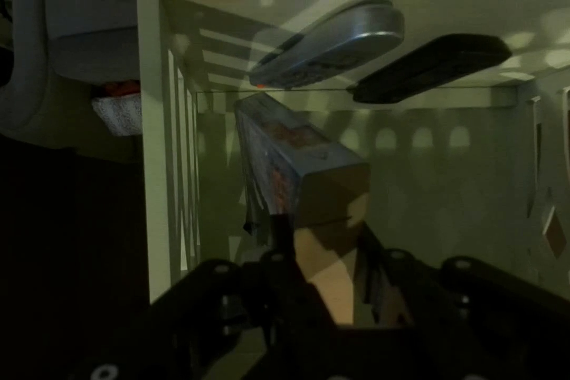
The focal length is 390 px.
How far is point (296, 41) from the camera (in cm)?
28.1
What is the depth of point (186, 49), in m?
0.30
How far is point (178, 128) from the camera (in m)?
0.27
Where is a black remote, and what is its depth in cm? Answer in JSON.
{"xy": [458, 54], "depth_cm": 28.4}
